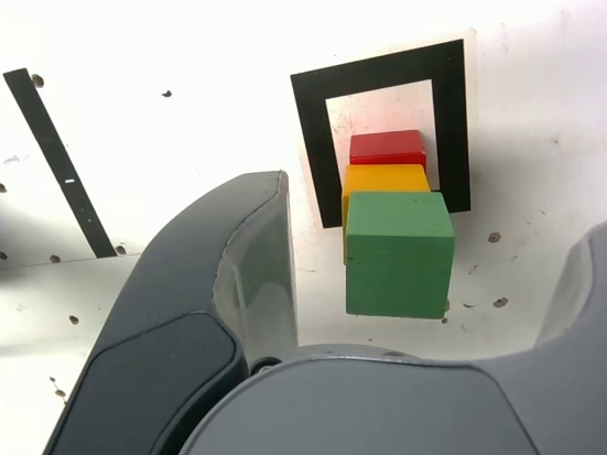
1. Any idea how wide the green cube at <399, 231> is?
4.0 cm
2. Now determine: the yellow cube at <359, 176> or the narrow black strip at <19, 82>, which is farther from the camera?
the narrow black strip
